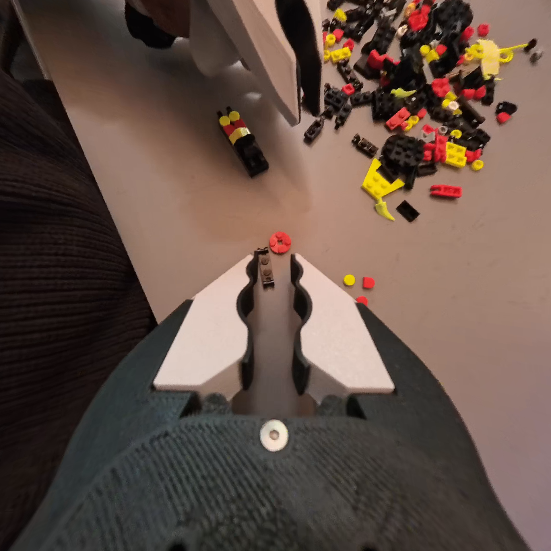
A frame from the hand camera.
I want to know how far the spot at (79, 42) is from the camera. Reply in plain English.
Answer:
The camera is separated from the spot at (79, 42) by 18.4 centimeters.
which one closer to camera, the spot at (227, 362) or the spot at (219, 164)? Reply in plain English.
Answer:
When the spot at (227, 362) and the spot at (219, 164) are compared by distance to the camera, the closer is the spot at (227, 362).
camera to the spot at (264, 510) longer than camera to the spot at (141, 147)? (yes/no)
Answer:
no
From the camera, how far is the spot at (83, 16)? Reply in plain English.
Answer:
From the viewpoint of this photo, the spot at (83, 16) is 18.7 centimeters away.
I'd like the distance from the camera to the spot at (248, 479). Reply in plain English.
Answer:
The camera sees the spot at (248, 479) at a depth of 4.4 centimeters.
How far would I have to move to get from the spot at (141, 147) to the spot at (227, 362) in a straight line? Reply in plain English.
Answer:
As the crow flies, the spot at (141, 147) to the spot at (227, 362) is 18.5 centimeters.
